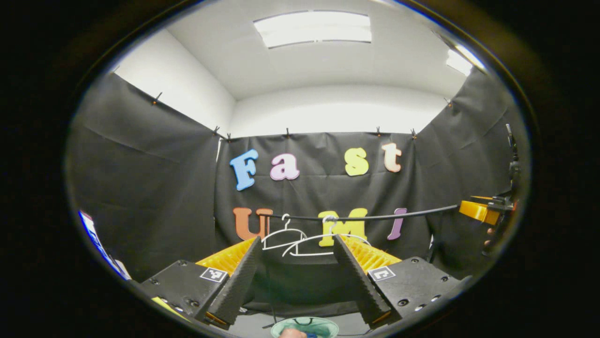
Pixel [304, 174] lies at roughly 104.8 centimeters from the camera.
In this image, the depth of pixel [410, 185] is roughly 82.1 centimeters.
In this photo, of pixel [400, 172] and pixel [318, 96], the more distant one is pixel [318, 96].
